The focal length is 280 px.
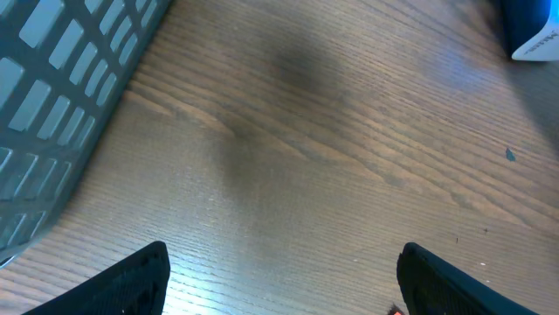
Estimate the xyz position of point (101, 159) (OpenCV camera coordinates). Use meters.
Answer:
(-0.161, 0.002, 0.252)

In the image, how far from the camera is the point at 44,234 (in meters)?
0.217

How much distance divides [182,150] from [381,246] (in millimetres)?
216

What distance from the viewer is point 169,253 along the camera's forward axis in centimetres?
25.0

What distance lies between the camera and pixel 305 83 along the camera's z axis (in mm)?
299

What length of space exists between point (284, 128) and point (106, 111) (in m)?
0.158

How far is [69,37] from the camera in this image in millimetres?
146

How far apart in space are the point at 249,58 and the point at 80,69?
16.0 centimetres

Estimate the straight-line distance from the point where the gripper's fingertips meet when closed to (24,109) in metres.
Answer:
0.141

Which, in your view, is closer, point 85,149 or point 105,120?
point 85,149

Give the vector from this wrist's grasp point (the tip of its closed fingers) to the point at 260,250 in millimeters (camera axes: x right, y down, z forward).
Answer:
(-18, 53, 168)

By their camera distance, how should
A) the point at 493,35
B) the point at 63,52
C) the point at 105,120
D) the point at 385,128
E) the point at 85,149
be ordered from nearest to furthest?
the point at 63,52 < the point at 85,149 < the point at 105,120 < the point at 385,128 < the point at 493,35

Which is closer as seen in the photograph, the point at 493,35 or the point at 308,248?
the point at 308,248

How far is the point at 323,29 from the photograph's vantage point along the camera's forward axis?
31.4 cm

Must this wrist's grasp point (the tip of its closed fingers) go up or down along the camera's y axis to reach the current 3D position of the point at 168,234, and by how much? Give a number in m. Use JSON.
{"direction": "down", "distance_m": 0.035}

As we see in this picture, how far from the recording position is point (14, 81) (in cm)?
12.3

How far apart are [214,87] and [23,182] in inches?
6.66

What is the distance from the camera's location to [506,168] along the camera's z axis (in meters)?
0.327

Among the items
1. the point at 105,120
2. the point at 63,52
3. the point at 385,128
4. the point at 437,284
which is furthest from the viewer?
the point at 385,128

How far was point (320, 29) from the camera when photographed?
0.313 meters

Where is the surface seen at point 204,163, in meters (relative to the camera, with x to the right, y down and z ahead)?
(-0.072, 0.005, 0.268)

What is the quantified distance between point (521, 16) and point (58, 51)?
1.494ft

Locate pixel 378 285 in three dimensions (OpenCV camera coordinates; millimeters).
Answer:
(96, 126, 278)

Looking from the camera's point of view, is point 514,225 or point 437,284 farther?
point 514,225

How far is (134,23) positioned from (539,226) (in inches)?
18.01

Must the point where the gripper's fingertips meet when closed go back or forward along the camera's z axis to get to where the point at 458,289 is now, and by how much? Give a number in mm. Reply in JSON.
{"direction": "back", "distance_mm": 31}

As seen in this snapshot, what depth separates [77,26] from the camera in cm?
14.9
